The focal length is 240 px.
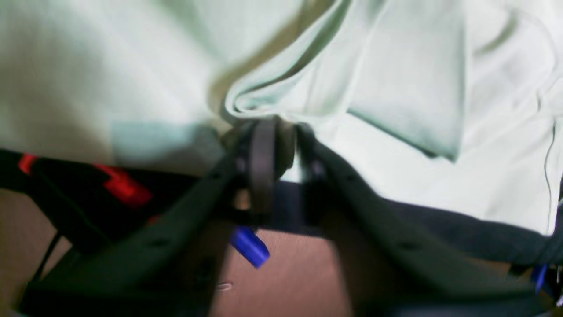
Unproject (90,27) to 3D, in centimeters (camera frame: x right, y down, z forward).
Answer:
(-8.2, -5.6, 10.2)

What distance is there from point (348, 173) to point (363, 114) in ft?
0.181

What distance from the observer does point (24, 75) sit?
0.100m

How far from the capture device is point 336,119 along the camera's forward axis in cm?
12.4

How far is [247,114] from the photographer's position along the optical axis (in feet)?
0.376

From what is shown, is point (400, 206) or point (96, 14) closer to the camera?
point (96, 14)

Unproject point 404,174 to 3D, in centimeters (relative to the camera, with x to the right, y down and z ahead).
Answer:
(7.6, 1.0, 15.0)

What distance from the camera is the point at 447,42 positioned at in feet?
0.358

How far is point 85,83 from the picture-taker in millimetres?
104

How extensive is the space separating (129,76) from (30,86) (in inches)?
1.64

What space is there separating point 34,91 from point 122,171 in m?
0.047

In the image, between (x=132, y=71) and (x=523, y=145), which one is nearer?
(x=132, y=71)

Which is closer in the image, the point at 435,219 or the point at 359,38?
the point at 359,38

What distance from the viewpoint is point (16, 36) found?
9.9 centimetres

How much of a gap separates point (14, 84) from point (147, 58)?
0.056 meters

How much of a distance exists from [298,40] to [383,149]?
7.8 centimetres

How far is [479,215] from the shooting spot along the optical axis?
0.560ft

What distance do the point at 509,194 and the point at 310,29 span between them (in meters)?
0.184

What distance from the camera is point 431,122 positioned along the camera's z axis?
125 millimetres

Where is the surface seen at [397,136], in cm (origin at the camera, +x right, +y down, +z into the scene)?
(6.5, -1.3, 13.6)

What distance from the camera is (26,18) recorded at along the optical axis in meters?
0.098
